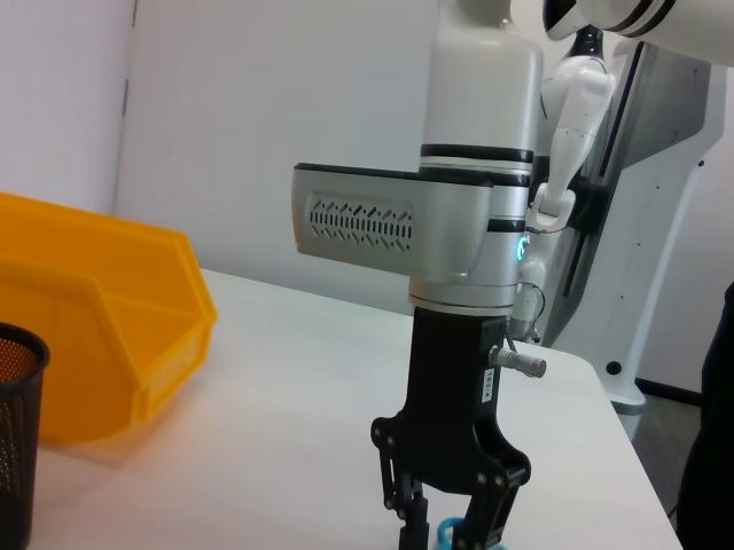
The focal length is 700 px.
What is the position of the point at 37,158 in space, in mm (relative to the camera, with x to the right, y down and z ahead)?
(-323, -120, 708)

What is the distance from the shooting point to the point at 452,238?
0.950 feet

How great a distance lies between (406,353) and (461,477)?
39.2 centimetres

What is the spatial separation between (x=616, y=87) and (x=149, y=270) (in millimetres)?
1774

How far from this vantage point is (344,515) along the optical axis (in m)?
0.44

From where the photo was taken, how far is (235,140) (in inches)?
34.28

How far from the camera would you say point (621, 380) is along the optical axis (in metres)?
2.16

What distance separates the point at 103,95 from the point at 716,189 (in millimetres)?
2478

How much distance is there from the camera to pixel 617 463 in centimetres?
58.1

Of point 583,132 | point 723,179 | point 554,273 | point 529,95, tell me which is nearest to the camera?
point 529,95

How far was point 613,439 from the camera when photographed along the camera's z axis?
24.58 inches

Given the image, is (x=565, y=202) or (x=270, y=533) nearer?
(x=270, y=533)

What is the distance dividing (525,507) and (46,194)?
0.57 m

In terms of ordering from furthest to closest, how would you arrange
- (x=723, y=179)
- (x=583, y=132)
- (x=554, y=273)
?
(x=723, y=179) → (x=554, y=273) → (x=583, y=132)

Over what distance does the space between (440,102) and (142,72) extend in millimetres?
658

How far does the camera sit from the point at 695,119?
1.90 meters

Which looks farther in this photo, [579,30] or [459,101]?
[579,30]

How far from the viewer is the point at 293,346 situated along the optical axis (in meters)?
0.68

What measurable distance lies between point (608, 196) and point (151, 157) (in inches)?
57.90

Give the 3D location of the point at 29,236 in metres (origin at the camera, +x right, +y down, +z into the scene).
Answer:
(-0.252, -0.032, 0.539)

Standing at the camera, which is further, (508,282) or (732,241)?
(732,241)

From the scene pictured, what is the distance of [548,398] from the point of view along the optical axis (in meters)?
0.68

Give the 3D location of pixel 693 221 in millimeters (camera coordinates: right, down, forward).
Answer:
(1282, -217, 2708)
